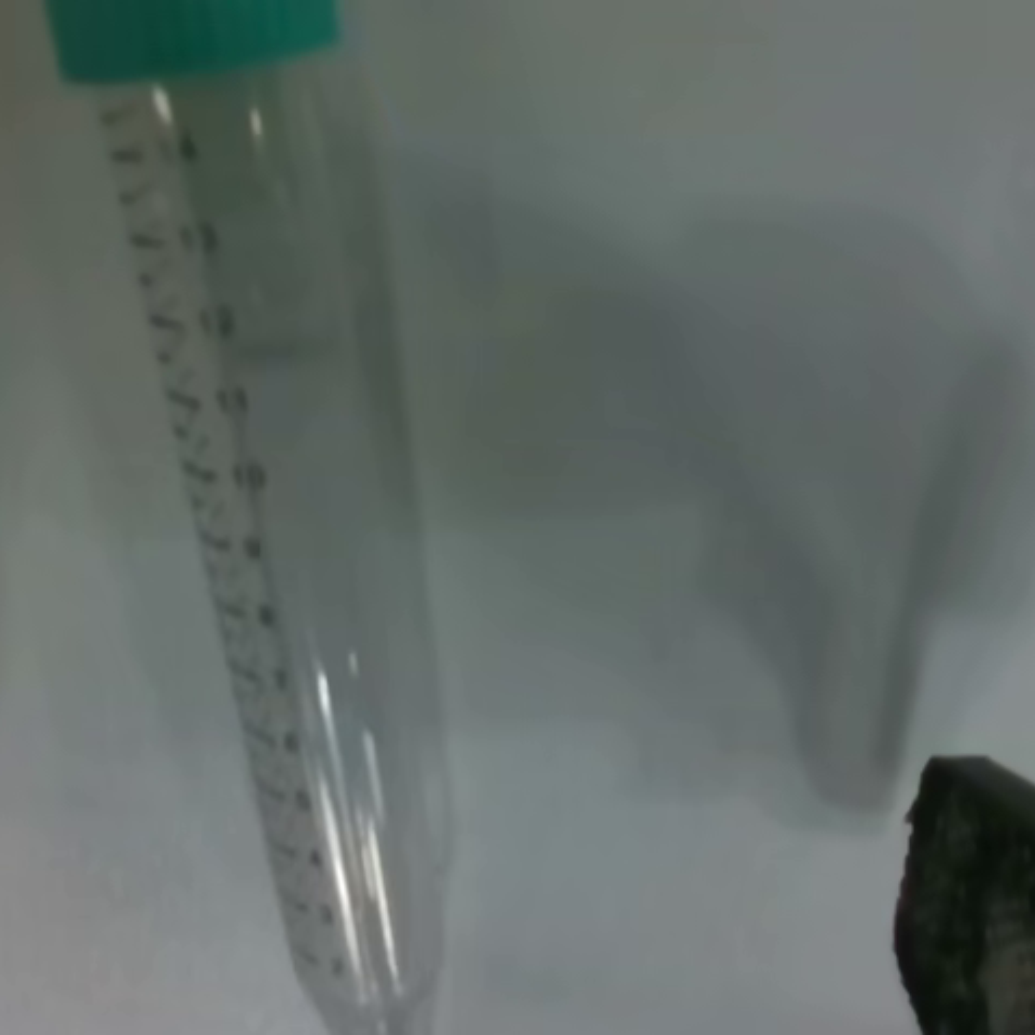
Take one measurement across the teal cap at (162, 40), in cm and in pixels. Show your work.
Physical size ≈ 2.3 cm
Endpoints: (55, 40), (336, 40)
Size in the image = 336 − 55 = 281 px
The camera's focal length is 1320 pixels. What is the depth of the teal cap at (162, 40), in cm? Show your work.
Depth = focal length × physical size / size in the image = 1320 × 2.3 / 281 = 10.8 cm
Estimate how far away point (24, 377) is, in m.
0.122
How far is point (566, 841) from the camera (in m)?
0.139
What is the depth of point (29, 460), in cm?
12.5
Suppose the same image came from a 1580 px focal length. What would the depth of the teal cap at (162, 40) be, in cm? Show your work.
Depth = focal length × physical size / size in the image = 1580 × 2.3 / 281 = 12.9 cm
